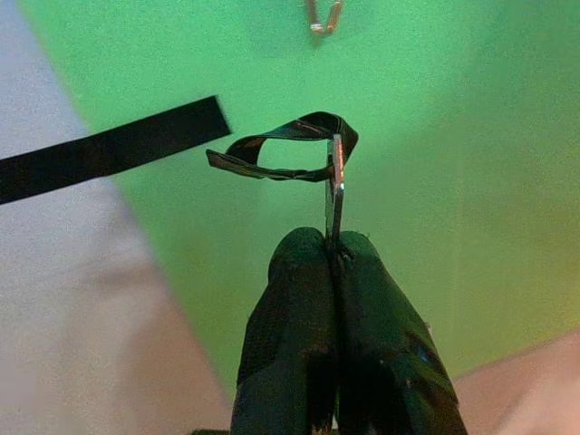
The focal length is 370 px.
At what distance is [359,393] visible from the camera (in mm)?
61

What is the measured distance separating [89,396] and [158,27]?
17.4 cm

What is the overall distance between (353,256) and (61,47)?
0.12m

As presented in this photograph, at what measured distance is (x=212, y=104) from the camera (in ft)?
0.48

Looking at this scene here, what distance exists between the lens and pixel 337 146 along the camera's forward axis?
88mm

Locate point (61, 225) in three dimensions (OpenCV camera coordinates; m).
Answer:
(-0.092, 0.003, 0.146)

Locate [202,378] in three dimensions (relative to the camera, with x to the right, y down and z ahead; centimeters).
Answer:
(-4.9, 8.7, 19.8)

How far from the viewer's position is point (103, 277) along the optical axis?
0.522ft

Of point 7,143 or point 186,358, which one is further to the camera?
point 186,358

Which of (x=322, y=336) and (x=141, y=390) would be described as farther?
(x=141, y=390)

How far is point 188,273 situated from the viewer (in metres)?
0.17

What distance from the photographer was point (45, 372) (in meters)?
0.17

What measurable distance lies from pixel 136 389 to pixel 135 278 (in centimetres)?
6.8

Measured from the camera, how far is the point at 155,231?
6.17 inches

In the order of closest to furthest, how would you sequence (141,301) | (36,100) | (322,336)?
(322,336)
(36,100)
(141,301)

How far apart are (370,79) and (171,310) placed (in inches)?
5.42

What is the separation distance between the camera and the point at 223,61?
0.461 ft
